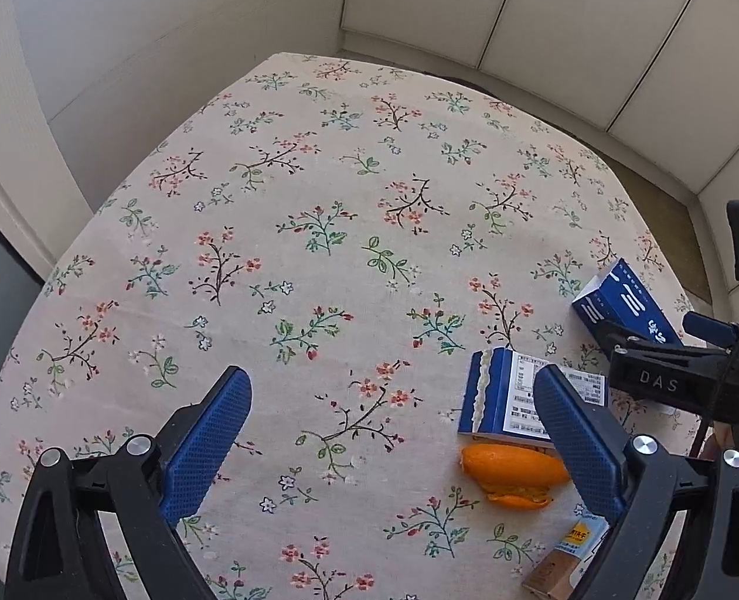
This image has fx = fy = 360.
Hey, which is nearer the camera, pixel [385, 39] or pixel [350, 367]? pixel [350, 367]
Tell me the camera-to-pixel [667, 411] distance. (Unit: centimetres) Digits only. 22.7
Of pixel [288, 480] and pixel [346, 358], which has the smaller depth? pixel [288, 480]
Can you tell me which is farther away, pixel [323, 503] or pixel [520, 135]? pixel [520, 135]
